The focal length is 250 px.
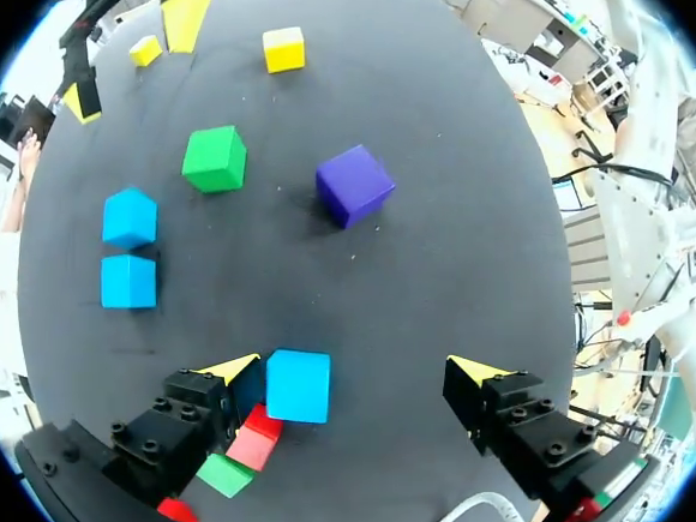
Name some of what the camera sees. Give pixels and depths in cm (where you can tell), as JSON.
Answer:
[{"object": "green cube", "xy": [223, 473]}, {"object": "red cube", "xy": [255, 439], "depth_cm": 10.0}, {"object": "table", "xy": [461, 239], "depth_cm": 15.8}]

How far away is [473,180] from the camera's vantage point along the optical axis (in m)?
0.166

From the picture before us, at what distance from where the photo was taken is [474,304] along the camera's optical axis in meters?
0.152

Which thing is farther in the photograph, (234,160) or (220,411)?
(234,160)

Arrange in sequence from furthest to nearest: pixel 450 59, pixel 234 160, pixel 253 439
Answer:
pixel 450 59 > pixel 234 160 > pixel 253 439

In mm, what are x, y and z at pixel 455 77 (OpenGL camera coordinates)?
(105, 183, -185)

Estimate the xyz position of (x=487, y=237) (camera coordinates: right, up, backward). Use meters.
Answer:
(0.099, 0.018, -0.160)

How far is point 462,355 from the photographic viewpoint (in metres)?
0.146

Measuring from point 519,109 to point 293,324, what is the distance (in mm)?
299

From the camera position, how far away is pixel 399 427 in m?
0.135

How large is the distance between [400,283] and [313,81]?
17.2cm

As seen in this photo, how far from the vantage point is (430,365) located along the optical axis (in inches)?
5.64

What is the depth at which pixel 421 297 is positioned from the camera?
0.489ft

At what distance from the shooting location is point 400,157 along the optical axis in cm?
16.2

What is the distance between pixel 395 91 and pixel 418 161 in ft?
0.234

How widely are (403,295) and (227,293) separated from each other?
4.18 inches

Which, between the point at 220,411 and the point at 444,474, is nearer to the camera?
the point at 220,411

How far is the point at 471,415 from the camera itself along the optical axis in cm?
7.4
